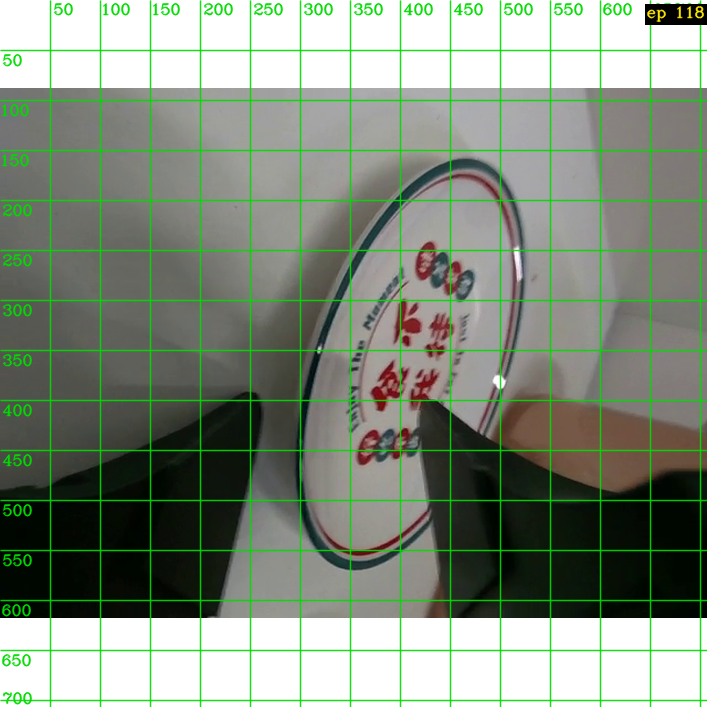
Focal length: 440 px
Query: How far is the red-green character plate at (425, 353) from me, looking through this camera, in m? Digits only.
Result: 0.234
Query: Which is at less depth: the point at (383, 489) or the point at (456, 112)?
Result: point at (456, 112)
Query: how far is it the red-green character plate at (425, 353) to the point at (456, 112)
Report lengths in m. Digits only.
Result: 0.117
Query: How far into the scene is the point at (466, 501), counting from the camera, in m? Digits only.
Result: 0.083
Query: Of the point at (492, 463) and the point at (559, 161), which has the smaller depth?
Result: point at (492, 463)
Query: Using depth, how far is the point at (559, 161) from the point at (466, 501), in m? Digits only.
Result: 0.333
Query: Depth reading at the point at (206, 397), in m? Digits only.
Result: 0.134
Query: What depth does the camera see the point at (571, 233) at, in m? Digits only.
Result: 0.410
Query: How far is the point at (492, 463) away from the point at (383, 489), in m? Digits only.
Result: 0.165
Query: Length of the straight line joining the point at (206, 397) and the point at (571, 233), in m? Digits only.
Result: 0.397
